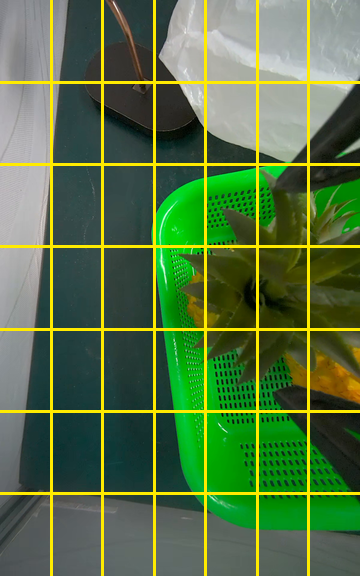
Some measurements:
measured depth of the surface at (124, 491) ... 31.4 cm.
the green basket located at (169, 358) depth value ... 22.5 cm.
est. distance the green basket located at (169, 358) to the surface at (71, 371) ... 19.8 cm.
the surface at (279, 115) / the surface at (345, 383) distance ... 31.1 cm.
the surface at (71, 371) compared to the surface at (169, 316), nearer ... The surface at (169, 316).
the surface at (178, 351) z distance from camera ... 22.8 cm.
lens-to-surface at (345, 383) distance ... 19.1 cm.
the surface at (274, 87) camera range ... 23.4 cm.
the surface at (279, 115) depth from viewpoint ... 24.9 cm.
